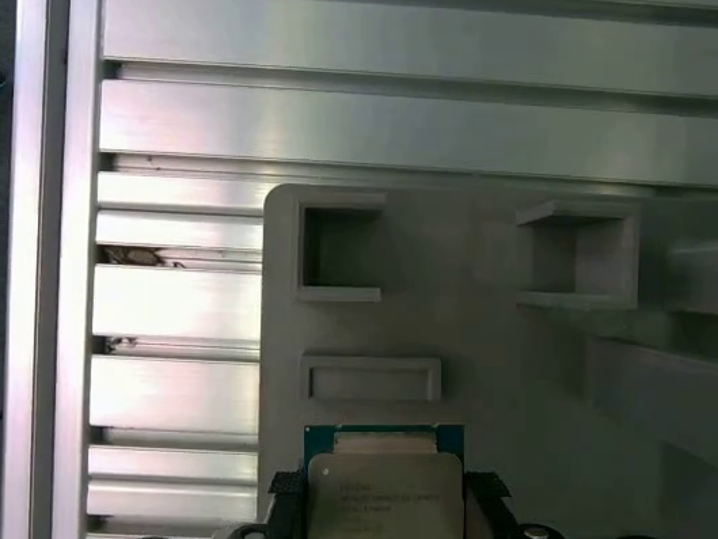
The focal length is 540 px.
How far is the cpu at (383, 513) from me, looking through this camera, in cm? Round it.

Approximately 14 centimeters

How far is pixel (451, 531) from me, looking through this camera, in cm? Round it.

Approximately 14 centimeters

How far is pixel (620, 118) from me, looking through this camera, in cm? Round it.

Approximately 24 centimeters

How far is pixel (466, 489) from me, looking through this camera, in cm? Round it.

Approximately 14 centimeters

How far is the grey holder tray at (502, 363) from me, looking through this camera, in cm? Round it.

Approximately 23 centimeters

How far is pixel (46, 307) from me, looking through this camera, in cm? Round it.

Approximately 23 centimeters

